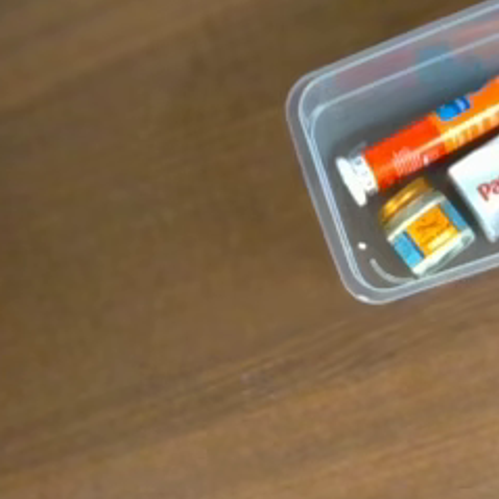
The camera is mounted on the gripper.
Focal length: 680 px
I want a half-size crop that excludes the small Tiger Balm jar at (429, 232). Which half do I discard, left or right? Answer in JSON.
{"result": "right"}

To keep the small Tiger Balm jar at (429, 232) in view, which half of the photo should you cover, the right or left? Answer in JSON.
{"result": "left"}

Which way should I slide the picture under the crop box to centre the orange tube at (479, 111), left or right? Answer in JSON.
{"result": "left"}

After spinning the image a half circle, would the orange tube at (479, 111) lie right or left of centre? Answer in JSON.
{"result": "left"}

